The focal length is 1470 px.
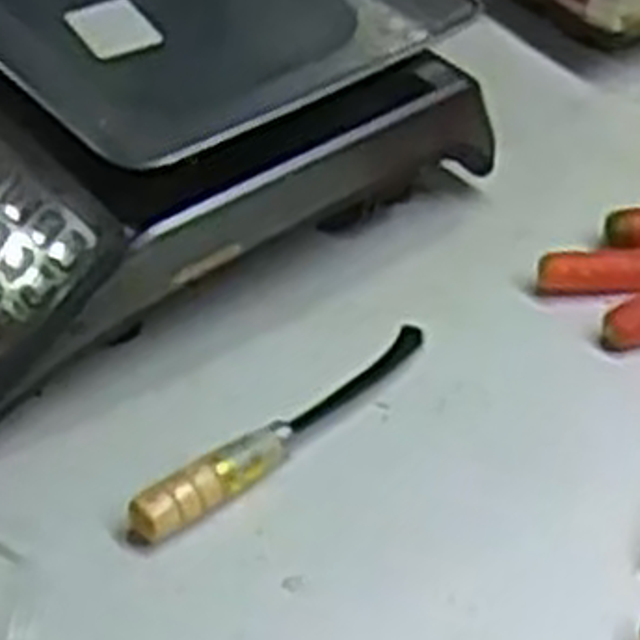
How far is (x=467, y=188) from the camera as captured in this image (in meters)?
0.902

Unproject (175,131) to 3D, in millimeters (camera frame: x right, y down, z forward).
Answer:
(-78, -102, 803)

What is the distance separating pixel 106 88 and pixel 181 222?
0.115 meters

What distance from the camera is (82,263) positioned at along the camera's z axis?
30.29 inches

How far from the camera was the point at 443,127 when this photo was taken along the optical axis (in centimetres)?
85.2

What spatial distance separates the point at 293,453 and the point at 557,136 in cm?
30.5

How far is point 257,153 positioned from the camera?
2.569 ft

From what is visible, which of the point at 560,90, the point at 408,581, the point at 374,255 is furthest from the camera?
the point at 560,90

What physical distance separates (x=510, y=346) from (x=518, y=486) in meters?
0.102

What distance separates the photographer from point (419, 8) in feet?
2.918

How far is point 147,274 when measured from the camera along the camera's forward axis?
2.490 feet

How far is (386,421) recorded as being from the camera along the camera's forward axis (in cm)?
76.4

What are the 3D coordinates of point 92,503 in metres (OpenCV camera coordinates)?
(-0.113, 0.091, 0.720)

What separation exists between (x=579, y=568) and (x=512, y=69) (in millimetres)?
414

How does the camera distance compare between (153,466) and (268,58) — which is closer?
(153,466)

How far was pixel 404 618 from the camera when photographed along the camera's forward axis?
2.201 ft

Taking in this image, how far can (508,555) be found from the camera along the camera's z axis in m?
0.693

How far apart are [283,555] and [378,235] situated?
0.812 ft

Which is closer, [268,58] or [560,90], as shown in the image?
[268,58]

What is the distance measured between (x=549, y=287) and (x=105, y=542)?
288 mm

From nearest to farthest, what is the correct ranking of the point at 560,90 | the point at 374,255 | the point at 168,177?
the point at 168,177
the point at 374,255
the point at 560,90

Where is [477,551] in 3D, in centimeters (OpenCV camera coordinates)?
(7.5, 11.0, 69.7)

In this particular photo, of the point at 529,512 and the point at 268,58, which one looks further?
the point at 268,58
